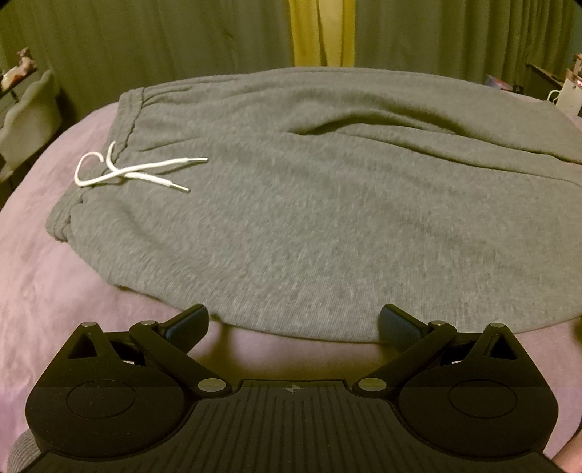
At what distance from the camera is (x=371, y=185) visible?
213 millimetres

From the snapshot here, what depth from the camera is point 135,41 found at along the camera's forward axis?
2.896ft

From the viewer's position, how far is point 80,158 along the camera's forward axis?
342 mm

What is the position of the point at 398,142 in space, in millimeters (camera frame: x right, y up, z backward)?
(109, 102, -249)

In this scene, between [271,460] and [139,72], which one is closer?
[271,460]

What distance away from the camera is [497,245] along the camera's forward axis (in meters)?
0.169

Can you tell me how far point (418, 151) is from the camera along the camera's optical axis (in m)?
0.245

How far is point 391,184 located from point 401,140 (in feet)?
0.225

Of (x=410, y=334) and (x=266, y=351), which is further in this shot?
(x=266, y=351)

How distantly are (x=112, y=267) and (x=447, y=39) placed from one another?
1.478m

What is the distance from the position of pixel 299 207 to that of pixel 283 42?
1.162 meters

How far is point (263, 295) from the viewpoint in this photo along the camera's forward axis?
16.5 centimetres

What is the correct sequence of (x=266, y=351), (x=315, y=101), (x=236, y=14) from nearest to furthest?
1. (x=266, y=351)
2. (x=315, y=101)
3. (x=236, y=14)

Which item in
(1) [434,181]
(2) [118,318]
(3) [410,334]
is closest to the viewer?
(3) [410,334]

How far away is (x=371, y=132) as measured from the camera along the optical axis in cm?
25.1

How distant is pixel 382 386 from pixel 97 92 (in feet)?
5.668

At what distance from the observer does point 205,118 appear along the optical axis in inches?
11.61

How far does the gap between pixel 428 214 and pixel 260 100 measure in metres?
0.216

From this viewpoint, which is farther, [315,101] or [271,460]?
[315,101]

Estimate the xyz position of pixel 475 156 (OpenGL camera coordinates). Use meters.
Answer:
(0.200, 0.093, -0.236)

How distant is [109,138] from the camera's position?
31.4cm

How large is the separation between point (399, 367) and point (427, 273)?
11.2 centimetres

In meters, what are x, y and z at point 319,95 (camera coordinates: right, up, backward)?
(0.031, 0.163, -0.270)
